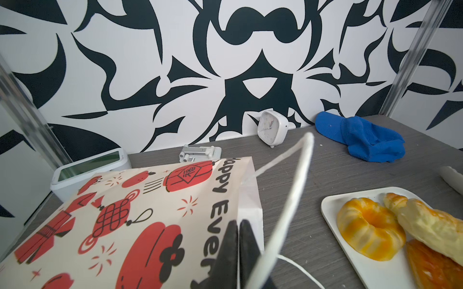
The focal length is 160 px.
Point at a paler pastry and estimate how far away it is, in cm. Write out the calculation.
Pixel: (370, 229)
Endpoints: (356, 250), (384, 207)
Apparent size = √((384 − 356)² + (250 − 207)²) = 51 px
True size ≈ 8.7 cm
Distance = focal length × true size ÷ apparent size = 160 × 8.7 ÷ 51 = 27.3 cm
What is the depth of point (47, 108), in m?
0.40
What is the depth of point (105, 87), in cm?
41.2
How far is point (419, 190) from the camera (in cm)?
37.3
